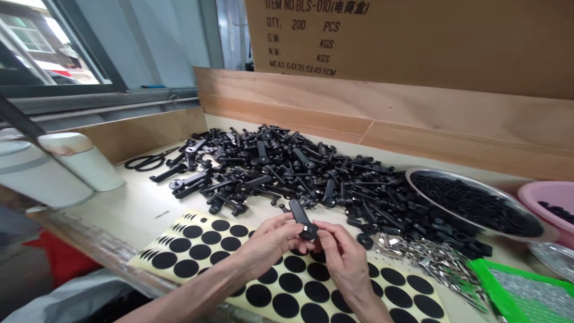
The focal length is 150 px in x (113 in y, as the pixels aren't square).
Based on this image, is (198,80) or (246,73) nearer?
(246,73)

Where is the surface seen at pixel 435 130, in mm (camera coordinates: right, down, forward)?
(426, -118, 458)

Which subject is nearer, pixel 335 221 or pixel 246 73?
pixel 335 221

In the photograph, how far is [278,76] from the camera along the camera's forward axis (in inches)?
19.07

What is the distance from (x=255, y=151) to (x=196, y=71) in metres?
0.491

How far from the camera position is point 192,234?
0.956ft

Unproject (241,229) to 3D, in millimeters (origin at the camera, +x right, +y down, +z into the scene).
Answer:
(-96, 191, 313)

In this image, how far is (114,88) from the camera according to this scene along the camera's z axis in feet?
1.494

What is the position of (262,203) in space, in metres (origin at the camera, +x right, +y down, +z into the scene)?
(-0.066, 0.147, 0.395)

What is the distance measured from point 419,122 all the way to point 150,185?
0.804m

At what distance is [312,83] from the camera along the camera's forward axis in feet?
1.547

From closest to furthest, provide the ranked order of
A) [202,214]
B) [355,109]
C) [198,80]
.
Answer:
[202,214], [355,109], [198,80]

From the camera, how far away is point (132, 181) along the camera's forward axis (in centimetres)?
40.0

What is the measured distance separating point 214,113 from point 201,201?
0.521 m

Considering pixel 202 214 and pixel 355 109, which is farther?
pixel 355 109

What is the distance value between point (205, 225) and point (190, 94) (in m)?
0.725

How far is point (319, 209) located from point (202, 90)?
2.416 feet

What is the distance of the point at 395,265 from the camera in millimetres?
308

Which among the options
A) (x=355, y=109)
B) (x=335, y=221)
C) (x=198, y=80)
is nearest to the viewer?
(x=335, y=221)

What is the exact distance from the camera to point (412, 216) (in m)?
0.380

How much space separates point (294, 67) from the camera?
17.65 inches

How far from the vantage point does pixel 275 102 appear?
0.552m

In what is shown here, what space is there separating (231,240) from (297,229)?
151mm
